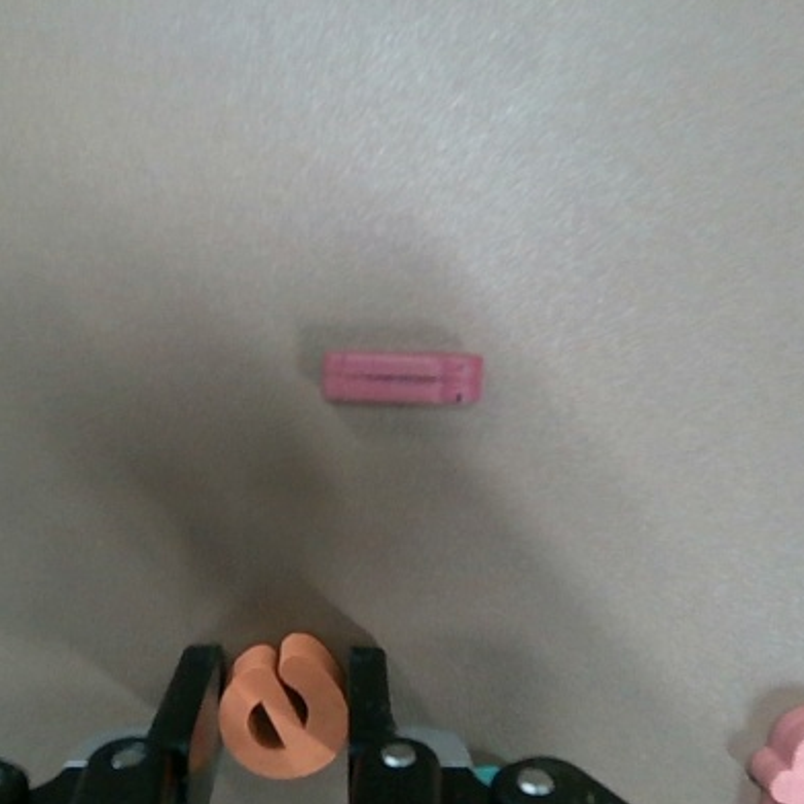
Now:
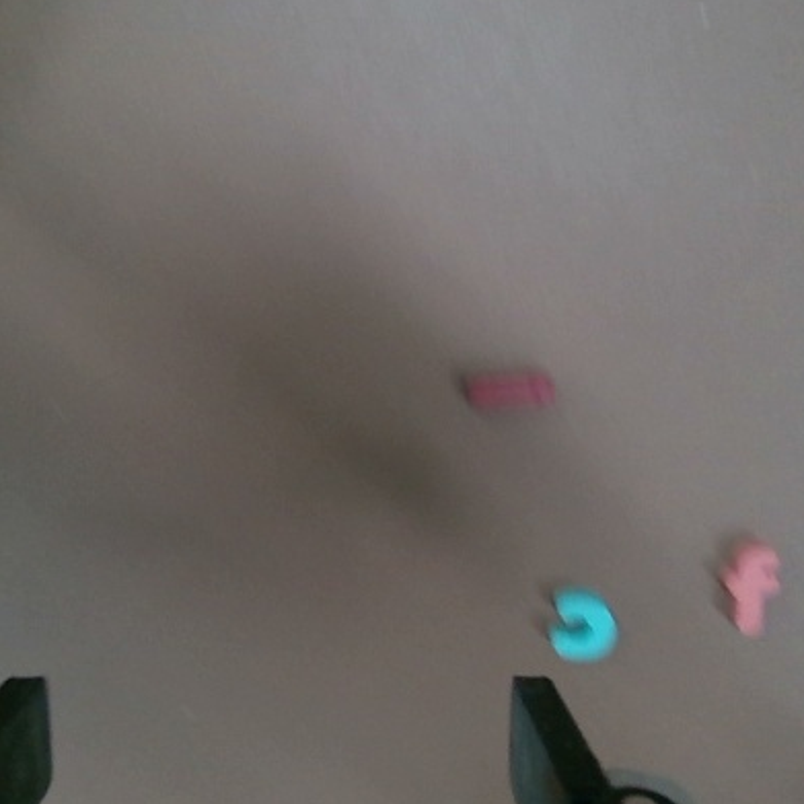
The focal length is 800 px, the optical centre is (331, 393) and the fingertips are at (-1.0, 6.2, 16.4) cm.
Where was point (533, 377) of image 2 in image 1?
[448, 356]
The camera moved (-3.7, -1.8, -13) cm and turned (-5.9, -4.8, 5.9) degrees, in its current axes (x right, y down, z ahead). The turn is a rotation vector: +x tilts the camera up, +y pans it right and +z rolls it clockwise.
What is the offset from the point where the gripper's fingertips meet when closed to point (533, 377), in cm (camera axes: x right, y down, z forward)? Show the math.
Same point in image 1: (448, 356)
Lens distortion: small
With the camera's turn undone = (448, 356) rotated by (5.9, 4.8, -5.9) degrees = (510, 256)
Disparity in y = 256 - 377 = -121 px
Pixels from centre = 256 - 393 = -137 px
Depth = (focal length * move down - pixels from centre * move ahead) / disparity = (800 * (-1.8) - (-137) * (-13)) / (-121) = (-1440 - 1781) / (-121) = -3221 / (-121) = 26.6 cm
Right of the camera = (x - centre x) * depth / focal length = (533 - 331) * 26.6 / 800 = 6.7 cm
Down from the camera = (y - centre y) * depth / focal length = (377 - 393) * 26.6 / 800 = -0.5 cm
From the fingertips = (right, down, depth) - fingertips = (6.7, -0.5, 26.6) - (-1.0, 6.2, 16.4) = (7.7, -6.7, 10.2) cm
Between the fingers? no
